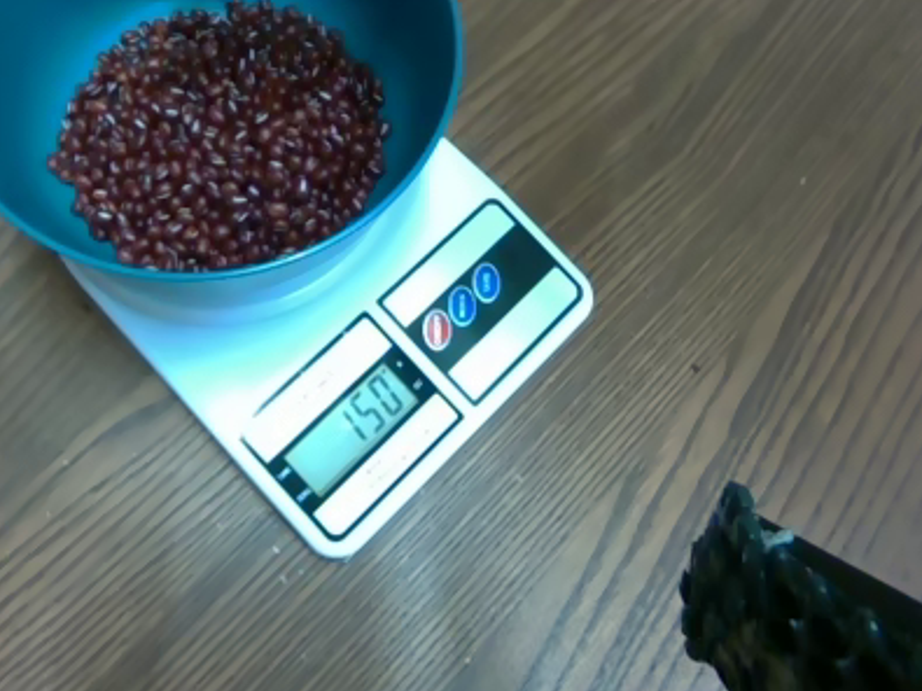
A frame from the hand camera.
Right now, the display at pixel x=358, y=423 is 19.4 cm from the gripper tips.
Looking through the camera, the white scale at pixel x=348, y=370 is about 29.2 cm away.
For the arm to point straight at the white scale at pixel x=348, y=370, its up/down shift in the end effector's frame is 8.9 cm down.
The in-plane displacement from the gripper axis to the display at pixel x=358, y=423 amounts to 0.4 cm right and 10.5 cm down.
